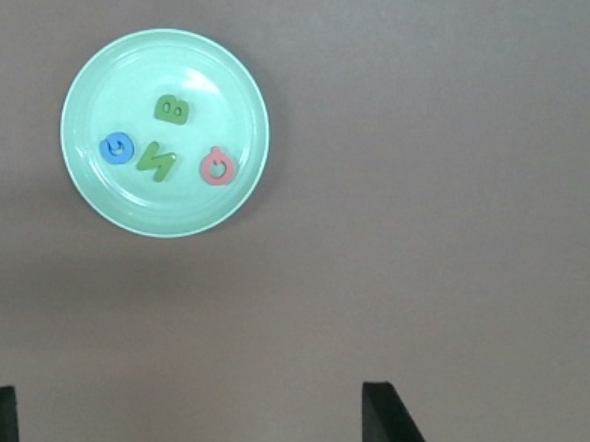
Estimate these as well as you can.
(1) Depth reading at the spot at (8, 211)? A rough figure will do. Say it as you would aloud.
Solution: fifty-seven centimetres
(2) How far is the spot at (441, 341) from the spot at (255, 139)? A rough figure will do. Say it as you would aloud.
Solution: twenty-nine centimetres
(3) Range to the spot at (261, 141)? A rough figure will do. Say it as you would aloud.
Solution: fifty-five centimetres
